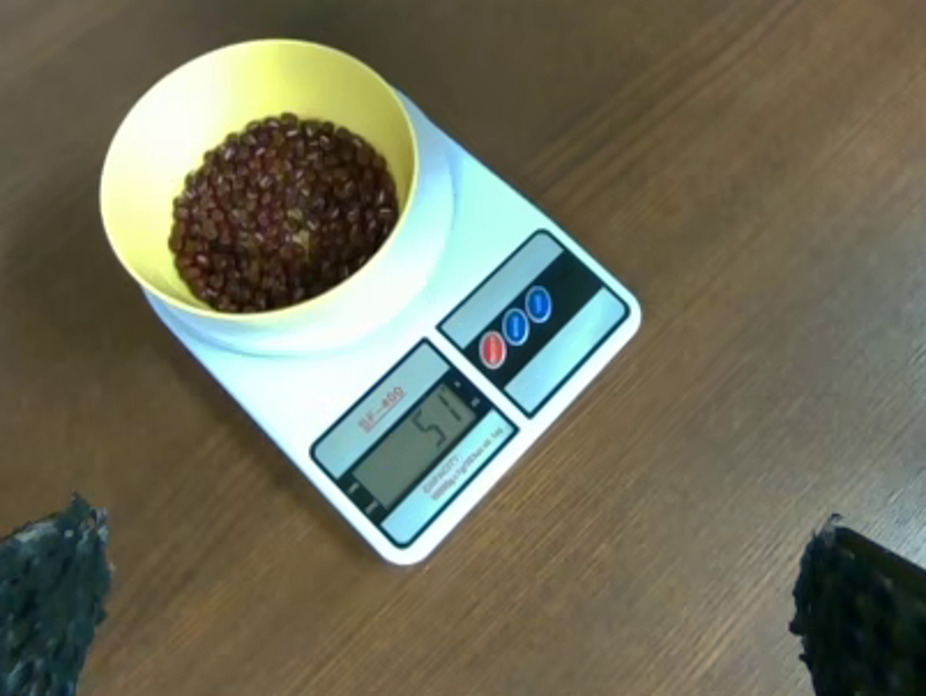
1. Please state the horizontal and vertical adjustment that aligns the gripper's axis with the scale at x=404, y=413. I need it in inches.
Left 1.0 inches / down 4.2 inches
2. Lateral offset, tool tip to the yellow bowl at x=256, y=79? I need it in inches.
Left 3.5 inches
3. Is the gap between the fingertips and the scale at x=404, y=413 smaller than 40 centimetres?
Yes
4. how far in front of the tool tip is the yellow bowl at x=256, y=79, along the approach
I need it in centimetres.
25.4 centimetres
